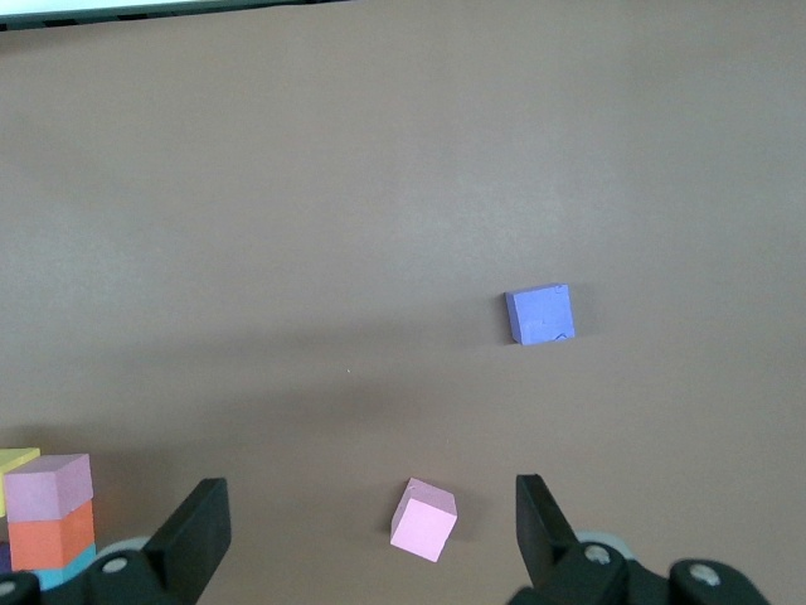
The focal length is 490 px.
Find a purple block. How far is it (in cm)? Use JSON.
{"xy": [542, 318], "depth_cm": 54.1}
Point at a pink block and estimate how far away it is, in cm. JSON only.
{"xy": [423, 519], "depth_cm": 55.9}
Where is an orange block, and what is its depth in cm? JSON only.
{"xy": [43, 545], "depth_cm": 57.7}
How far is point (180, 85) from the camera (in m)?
0.59
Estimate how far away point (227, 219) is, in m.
0.60
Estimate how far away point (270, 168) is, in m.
0.60
